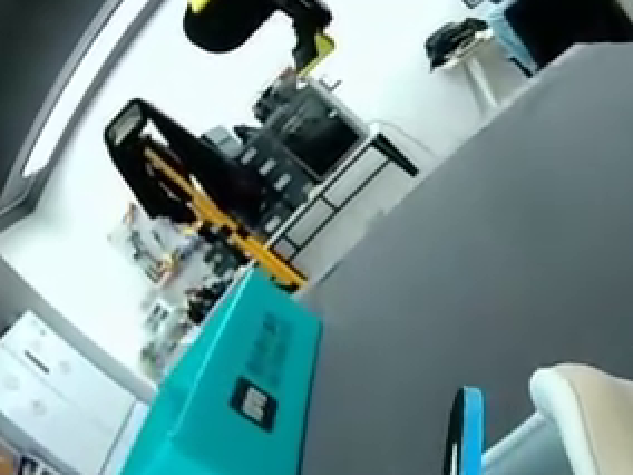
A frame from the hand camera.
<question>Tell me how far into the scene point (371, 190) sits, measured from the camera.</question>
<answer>about 3.19 meters</answer>
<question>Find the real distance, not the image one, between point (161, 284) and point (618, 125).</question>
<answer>about 3.52 meters</answer>
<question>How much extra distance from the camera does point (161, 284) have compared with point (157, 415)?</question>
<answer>about 2.82 meters</answer>
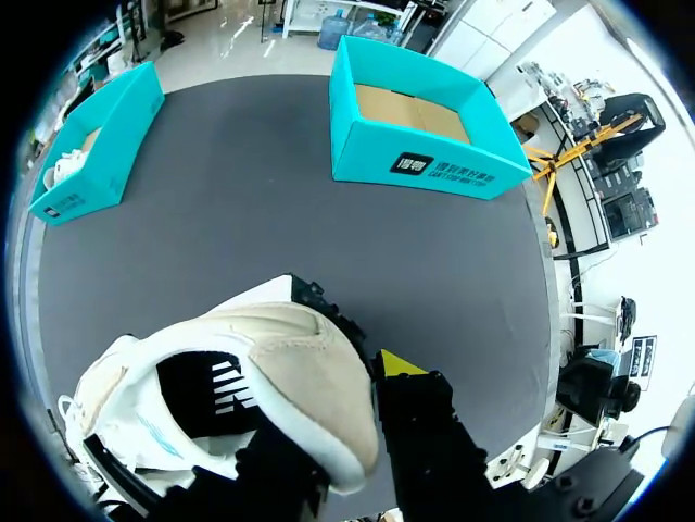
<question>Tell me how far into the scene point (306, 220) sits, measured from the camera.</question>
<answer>about 0.33 meters</answer>
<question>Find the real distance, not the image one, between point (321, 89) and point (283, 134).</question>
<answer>about 0.17 meters</answer>
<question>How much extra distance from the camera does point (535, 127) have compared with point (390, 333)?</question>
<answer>about 1.61 meters</answer>
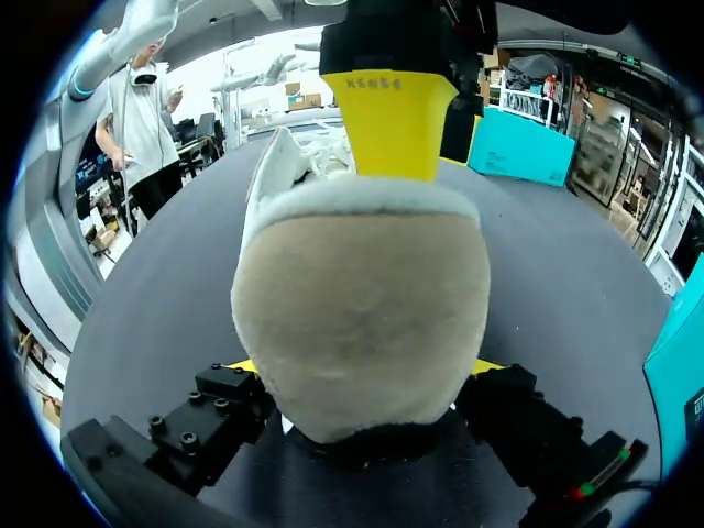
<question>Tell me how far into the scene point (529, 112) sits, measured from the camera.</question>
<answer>about 2.08 meters</answer>
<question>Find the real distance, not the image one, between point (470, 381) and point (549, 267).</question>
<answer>about 0.20 meters</answer>
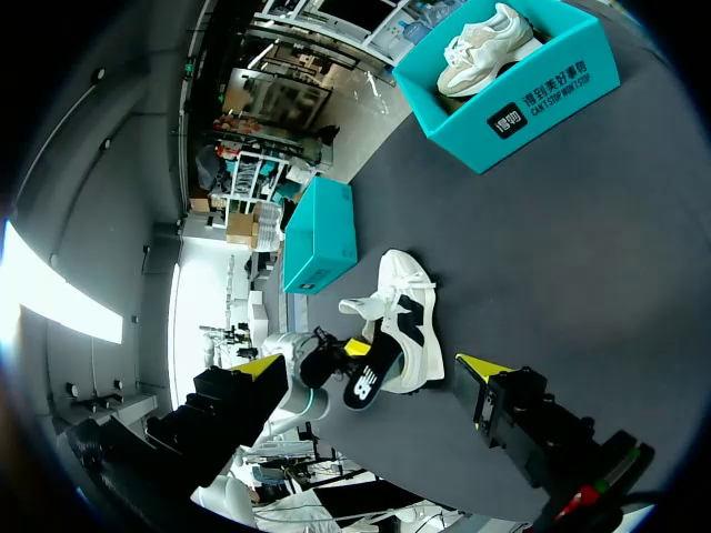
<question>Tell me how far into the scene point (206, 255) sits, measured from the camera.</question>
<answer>about 4.09 meters</answer>
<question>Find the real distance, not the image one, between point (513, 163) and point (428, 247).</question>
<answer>about 0.24 meters</answer>
